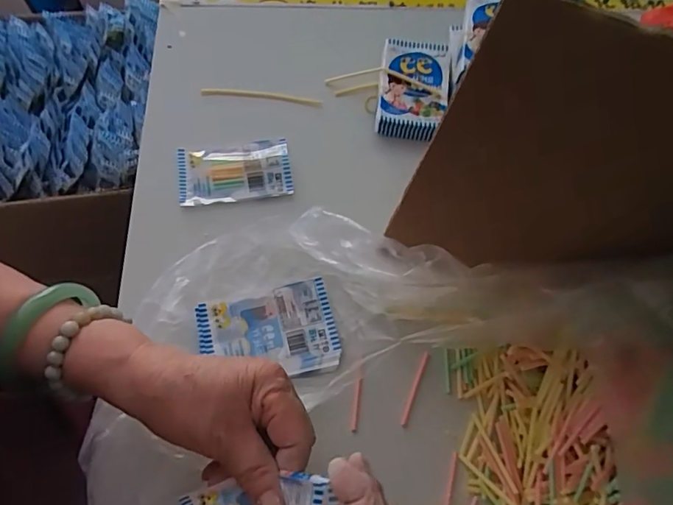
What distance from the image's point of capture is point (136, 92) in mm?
604

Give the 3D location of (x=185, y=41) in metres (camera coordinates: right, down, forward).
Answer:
(-0.168, -0.234, 0.544)

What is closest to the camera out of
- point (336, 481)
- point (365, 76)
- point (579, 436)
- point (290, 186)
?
point (336, 481)

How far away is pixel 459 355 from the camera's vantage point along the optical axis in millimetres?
399

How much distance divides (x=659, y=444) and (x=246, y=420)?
0.846ft

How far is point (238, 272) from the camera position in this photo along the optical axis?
42.7 centimetres

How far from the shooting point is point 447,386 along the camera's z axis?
39.7 centimetres

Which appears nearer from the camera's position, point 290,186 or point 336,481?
point 336,481

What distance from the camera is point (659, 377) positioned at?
12.74 inches

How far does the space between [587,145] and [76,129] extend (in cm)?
55.3

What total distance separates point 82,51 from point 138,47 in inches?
2.99

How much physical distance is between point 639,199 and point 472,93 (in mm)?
132

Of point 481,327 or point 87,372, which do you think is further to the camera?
point 481,327

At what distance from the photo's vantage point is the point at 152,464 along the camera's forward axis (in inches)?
13.60

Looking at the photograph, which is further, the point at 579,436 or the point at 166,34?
the point at 166,34

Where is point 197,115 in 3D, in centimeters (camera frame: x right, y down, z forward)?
(-14.6, -14.4, 51.5)

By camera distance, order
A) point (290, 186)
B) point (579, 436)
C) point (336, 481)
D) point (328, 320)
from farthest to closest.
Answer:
point (290, 186), point (328, 320), point (579, 436), point (336, 481)

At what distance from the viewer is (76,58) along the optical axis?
633 millimetres

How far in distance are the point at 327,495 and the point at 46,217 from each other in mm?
453

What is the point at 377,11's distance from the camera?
1.873ft

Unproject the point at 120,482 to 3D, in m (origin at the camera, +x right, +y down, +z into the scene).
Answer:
(-0.148, 0.158, 0.337)

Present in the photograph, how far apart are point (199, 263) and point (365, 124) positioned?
0.23 meters

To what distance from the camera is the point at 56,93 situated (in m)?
0.62
